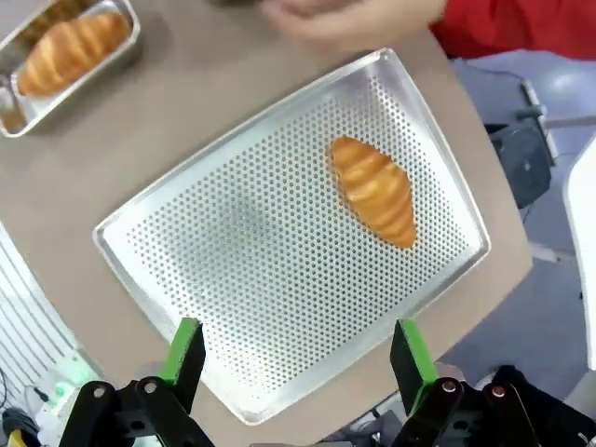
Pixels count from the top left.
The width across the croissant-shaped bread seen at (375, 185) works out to 0.069 m.
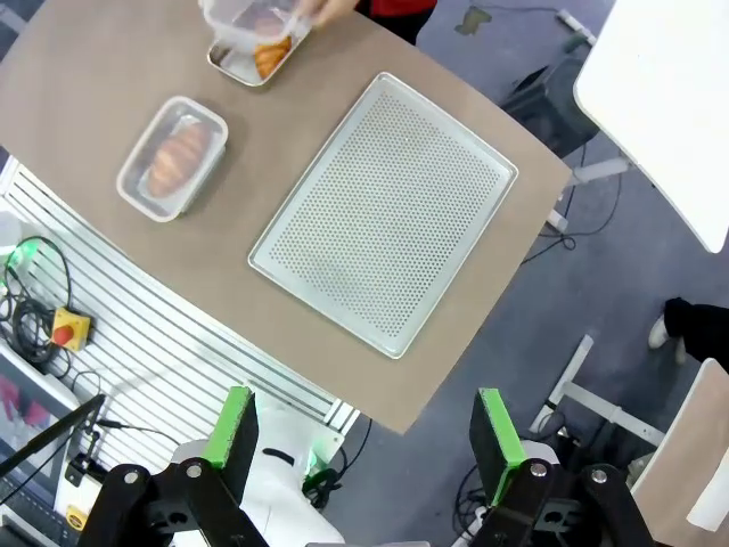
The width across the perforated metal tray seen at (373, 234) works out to 0.304 m.
